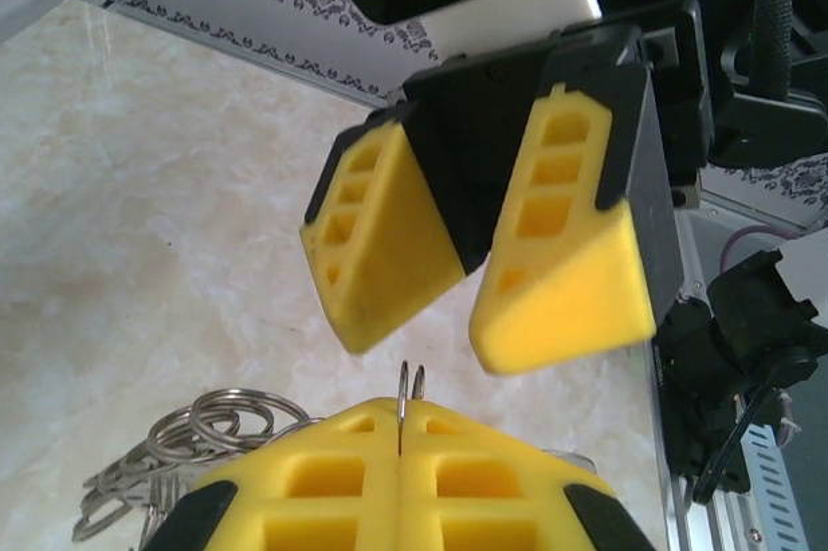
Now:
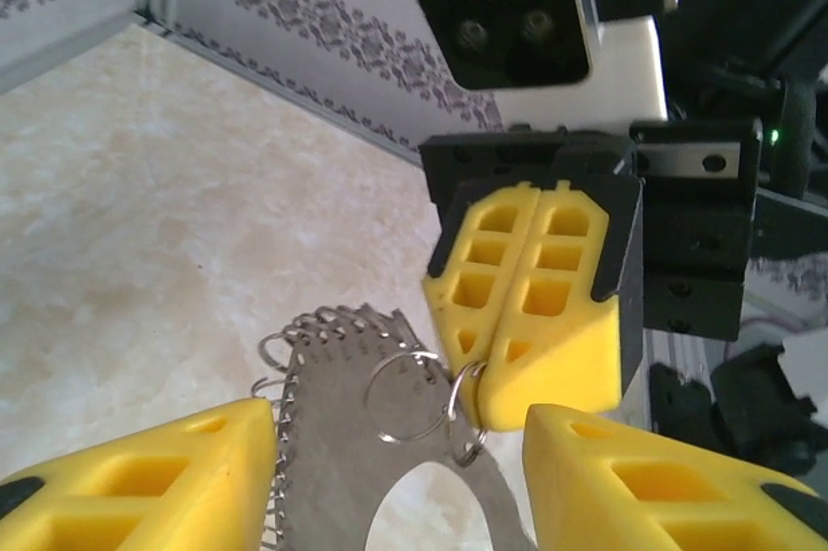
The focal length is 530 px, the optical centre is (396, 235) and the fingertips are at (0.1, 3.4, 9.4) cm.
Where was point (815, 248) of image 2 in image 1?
[807, 151]
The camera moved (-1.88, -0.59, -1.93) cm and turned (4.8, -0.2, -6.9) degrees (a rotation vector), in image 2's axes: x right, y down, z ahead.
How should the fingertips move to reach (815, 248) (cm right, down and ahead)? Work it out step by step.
In image 1: (807, 151)
Lens distortion: small
Corrected for the turn = (807, 151) rotated by (-4.8, 0.2, 6.9) degrees = (812, 245)
Shift in x = 812 - 815 = -3 px, too small to triangulate
Depth: about 22.4 cm
Right of the camera: about 18.0 cm
Down from the camera: about 0.6 cm
Offset = (right, down, depth) - fingertips = (18.0, 0.6, 22.4) - (0.1, 3.4, 9.4) = (17.9, -2.8, 13.0) cm
Between the fingers? no
